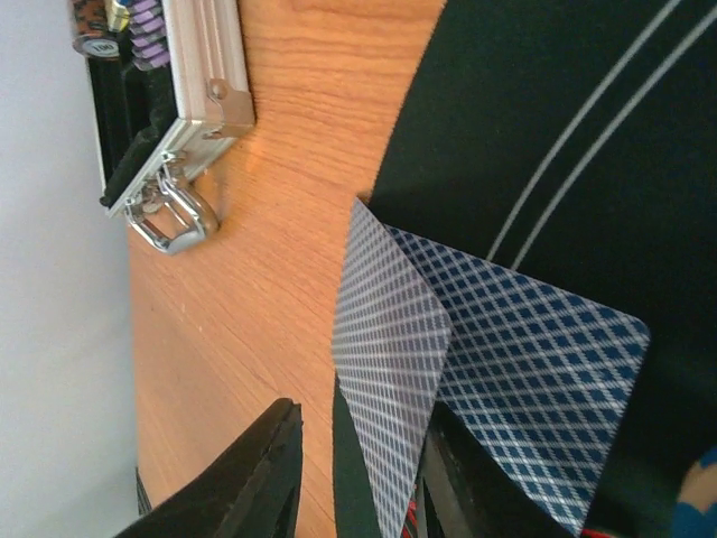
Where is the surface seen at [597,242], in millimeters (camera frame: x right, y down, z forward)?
(46, -5, 84)

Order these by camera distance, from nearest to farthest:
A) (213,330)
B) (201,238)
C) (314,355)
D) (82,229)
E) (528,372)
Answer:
(528,372)
(314,355)
(201,238)
(213,330)
(82,229)

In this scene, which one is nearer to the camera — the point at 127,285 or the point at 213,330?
the point at 213,330

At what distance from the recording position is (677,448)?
0.077m

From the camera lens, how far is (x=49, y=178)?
425mm

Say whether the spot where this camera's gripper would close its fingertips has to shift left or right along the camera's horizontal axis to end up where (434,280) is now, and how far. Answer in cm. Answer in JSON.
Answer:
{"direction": "right", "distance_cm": 1.8}

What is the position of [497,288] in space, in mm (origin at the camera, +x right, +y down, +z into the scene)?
(31, 5, 99)

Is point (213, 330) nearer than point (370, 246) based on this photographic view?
No

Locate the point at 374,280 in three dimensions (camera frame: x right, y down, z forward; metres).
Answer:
(0.004, 0.004, 0.126)

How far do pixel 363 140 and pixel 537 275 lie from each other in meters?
0.071

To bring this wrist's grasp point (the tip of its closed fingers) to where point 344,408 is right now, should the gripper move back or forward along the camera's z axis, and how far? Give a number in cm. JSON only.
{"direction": "forward", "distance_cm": 6.8}

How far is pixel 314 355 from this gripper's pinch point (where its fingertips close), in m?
0.085

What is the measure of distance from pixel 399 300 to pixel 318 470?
0.112 m

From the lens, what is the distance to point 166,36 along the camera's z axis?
0.183 meters

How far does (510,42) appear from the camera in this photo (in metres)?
0.093

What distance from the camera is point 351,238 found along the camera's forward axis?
0.473 feet

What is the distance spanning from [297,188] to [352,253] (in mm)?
46

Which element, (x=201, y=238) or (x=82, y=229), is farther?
(x=82, y=229)

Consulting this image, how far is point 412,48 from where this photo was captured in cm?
11.7

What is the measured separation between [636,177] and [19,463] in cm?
65.9

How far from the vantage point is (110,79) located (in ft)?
1.037

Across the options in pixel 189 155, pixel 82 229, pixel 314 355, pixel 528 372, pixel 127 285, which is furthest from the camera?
pixel 127 285

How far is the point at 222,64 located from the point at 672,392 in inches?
7.46

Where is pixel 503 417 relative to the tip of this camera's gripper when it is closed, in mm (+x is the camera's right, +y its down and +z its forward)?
(32, 0, 5)

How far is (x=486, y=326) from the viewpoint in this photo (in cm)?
10.2

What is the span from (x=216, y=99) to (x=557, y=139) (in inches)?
5.71

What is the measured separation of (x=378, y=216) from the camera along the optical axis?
134 mm
